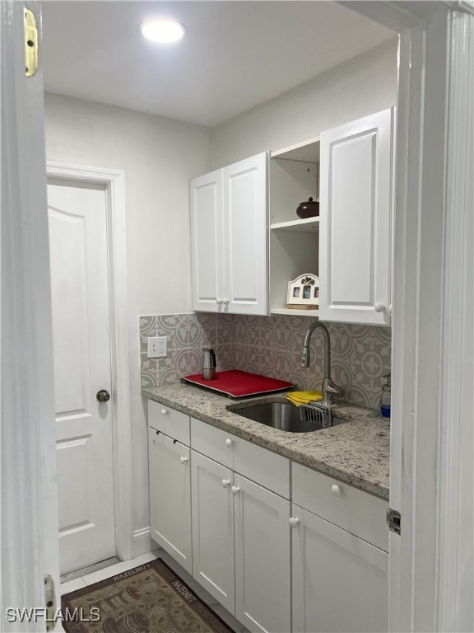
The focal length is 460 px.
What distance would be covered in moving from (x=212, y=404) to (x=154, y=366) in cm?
57

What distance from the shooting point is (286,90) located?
232 cm

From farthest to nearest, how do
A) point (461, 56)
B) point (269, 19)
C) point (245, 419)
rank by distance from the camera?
point (245, 419), point (269, 19), point (461, 56)

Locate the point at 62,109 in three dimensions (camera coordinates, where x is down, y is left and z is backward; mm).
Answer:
(-1049, 886, -2340)

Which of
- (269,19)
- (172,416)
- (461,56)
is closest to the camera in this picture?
(461,56)

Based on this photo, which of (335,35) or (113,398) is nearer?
(335,35)

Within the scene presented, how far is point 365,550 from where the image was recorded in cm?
139

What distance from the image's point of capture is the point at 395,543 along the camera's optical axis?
3.55ft

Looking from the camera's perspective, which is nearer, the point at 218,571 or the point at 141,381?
the point at 218,571

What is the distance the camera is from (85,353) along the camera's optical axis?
252 cm

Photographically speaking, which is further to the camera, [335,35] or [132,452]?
[132,452]

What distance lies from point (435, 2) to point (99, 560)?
2841 mm

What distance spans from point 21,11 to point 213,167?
244cm

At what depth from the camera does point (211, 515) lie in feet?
7.00

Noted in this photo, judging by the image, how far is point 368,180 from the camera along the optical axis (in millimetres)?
1693

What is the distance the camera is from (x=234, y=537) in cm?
198

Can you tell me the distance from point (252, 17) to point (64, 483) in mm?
2335

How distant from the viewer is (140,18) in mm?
1662

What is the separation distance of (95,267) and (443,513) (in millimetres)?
2083

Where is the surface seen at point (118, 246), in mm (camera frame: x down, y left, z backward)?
(-379, 643, -2516)

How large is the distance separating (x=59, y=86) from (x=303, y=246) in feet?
4.63

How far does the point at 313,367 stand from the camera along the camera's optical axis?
7.82 feet

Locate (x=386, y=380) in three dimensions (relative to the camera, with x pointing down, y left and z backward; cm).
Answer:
(28, -65, -200)
